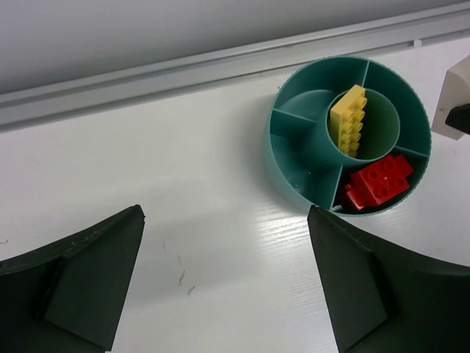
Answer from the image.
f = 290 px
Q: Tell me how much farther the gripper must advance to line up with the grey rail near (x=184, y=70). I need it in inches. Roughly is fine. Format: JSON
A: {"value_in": 11}
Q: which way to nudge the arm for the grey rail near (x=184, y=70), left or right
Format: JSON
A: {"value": "left"}
